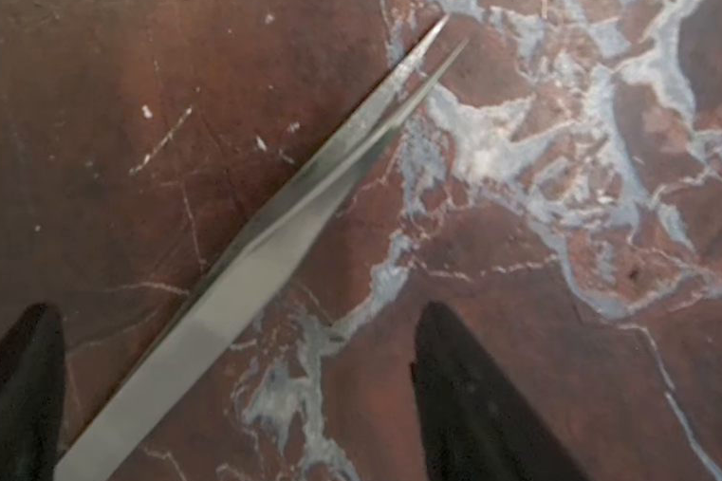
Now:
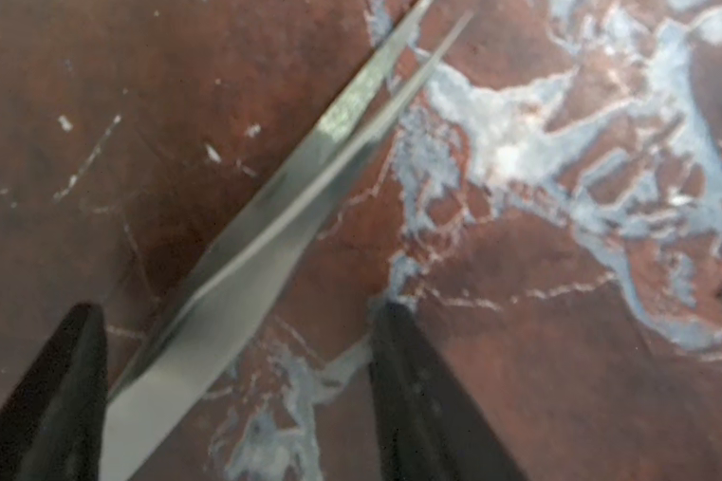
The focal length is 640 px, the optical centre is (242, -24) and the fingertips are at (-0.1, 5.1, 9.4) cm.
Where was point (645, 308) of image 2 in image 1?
[578, 284]
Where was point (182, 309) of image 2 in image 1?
[225, 269]
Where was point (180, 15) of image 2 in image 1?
[247, 34]
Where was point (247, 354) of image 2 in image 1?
[270, 311]
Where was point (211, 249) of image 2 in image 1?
[252, 220]
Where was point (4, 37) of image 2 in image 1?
[107, 40]
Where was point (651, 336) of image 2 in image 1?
[582, 307]
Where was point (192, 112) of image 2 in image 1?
[248, 109]
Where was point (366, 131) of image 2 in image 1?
[380, 131]
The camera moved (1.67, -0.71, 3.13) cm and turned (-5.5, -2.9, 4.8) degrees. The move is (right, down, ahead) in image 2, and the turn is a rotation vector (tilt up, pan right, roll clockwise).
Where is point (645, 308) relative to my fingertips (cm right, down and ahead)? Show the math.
In image 1: (578, 284)
Lens distortion: small
With the camera's turn undone = (578, 284) rotated by (5.5, 2.9, -4.8) degrees = (629, 189)
Shift in y = 189 - 308 = -119 px
Pixels from centre = 189 - (-24) = 213 px
Depth = (focal length · move down - pixels from centre · move ahead) / shift = (640 · (-0.71) - 213 · 3.13) / (-119) = (-454.4 - 666.69) / (-119) = -1121.09 / (-119) = 9.4 cm
Right of the camera ≈ 6.0 cm
Down from the camera ≈ 4.6 cm
Offset = (right, down, depth) - fingertips = (6.0, 4.6, 9.4) - (-0.1, 5.1, 9.4) = (6.1, -0.5, 0.0) cm
Between the fingers? no
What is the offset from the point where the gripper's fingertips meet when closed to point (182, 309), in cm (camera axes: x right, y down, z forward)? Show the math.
In image 1: (225, 269)
Lens distortion: small
With the camera's turn undone = (225, 269) rotated by (5.5, 2.9, -4.8) degrees = (279, 197)
Shift in y = 197 - 309 = -112 px
Pixels from centre = 197 - (-24) = 221 px
Depth = (focal length · move down - pixels from centre · move ahead) / shift = (640 · (-0.71) - 221 · 3.13) / (-112) = (-454.4 - 691.73) / (-112) = -1146.13 / (-112) = 10.2 cm
Right of the camera ≈ -1.0 cm
Down from the camera ≈ 5.0 cm
Offset = (right, down, depth) - fingertips = (-1.0, 5.0, 10.2) - (-0.1, 5.1, 9.4) = (-0.9, -0.1, 0.8) cm
Between the fingers? maybe
